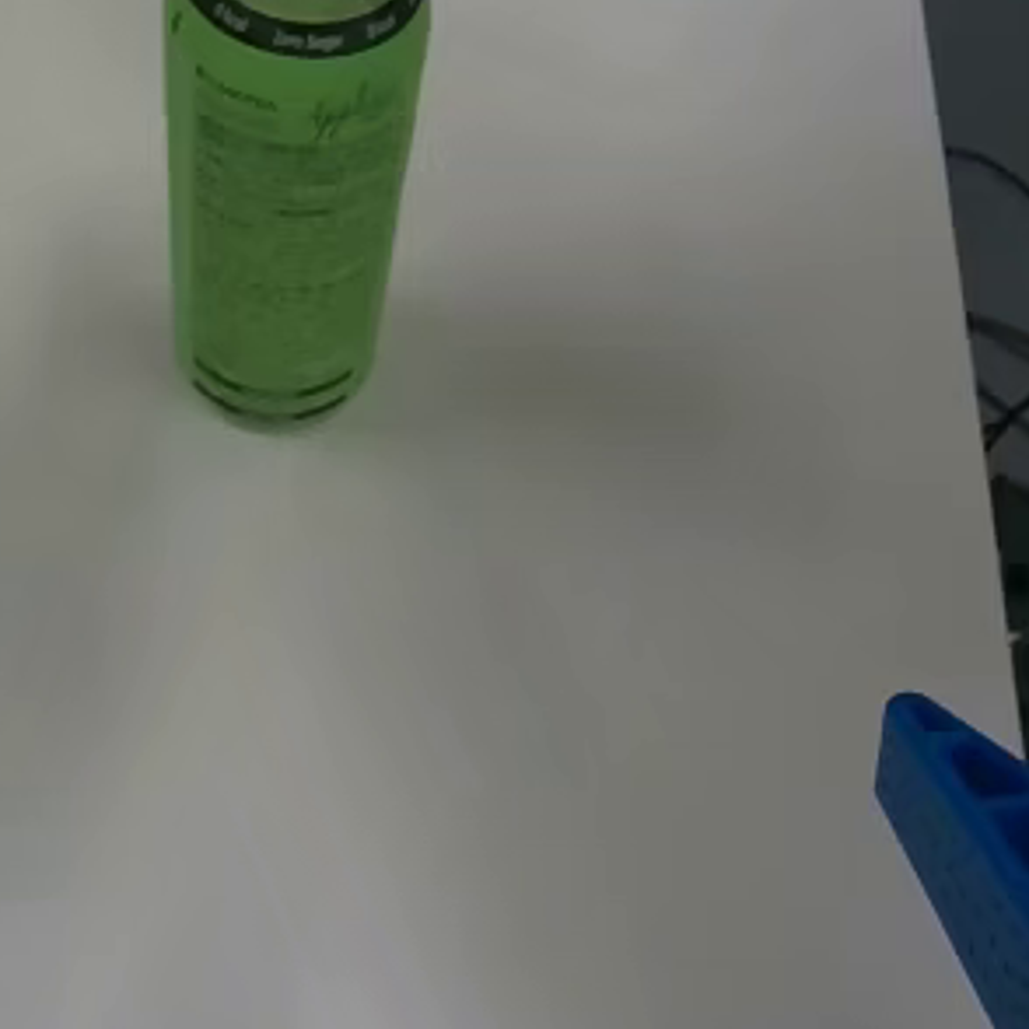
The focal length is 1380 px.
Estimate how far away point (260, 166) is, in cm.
32.5
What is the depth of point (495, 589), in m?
0.41
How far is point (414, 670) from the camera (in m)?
0.39
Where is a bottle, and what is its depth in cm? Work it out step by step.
Location: (295, 40)
Edge pixels: (166, 89), (418, 89)
Apparent size = 418 - 166 = 252 px
Actual size ~ 6.0 cm
Depth = focal length * actual size / apparent size = 1380 * 6.0 / 252 = 32.9 cm
